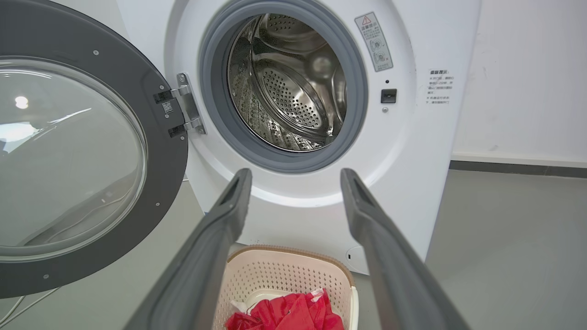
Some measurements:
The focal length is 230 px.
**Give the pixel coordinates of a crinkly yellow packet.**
I can't spot any crinkly yellow packet.

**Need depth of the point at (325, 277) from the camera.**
52.8 cm.

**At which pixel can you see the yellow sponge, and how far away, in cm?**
I can't see the yellow sponge here.

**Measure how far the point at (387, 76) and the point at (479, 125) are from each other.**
73.4 cm.

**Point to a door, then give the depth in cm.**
(169, 151), 48.6 cm

